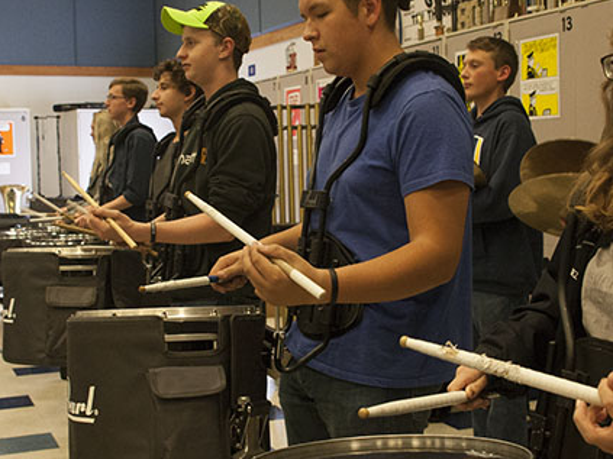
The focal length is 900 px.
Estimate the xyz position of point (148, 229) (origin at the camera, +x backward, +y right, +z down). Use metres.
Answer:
(-2.57, -0.45, 0.00)

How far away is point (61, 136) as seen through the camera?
39.6 feet

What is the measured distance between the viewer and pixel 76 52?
12.4 meters

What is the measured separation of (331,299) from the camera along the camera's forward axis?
1478 mm

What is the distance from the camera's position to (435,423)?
448 cm

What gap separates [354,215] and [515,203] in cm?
46

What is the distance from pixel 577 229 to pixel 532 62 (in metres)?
3.21

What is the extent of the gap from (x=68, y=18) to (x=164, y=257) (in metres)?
10.4

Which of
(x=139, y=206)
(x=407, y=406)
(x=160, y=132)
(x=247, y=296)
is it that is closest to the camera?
(x=407, y=406)

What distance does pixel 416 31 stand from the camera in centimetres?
655

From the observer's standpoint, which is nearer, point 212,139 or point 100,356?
point 100,356

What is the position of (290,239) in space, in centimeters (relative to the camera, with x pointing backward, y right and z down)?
(-192, -3, 2)

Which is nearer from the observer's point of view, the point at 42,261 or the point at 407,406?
the point at 407,406

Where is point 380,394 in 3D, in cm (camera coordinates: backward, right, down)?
(-159, 13, 29)

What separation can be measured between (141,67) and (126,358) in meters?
11.5

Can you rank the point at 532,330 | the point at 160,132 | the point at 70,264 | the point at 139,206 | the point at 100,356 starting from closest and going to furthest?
the point at 532,330, the point at 100,356, the point at 70,264, the point at 139,206, the point at 160,132

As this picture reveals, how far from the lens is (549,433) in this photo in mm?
1338

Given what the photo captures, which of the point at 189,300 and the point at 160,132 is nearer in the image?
the point at 189,300

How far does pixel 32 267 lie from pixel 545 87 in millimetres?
2578

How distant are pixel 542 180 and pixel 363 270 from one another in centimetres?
53

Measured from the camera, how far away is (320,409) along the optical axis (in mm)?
1670

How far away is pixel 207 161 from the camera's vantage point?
2.48 m

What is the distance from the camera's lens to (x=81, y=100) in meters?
12.5
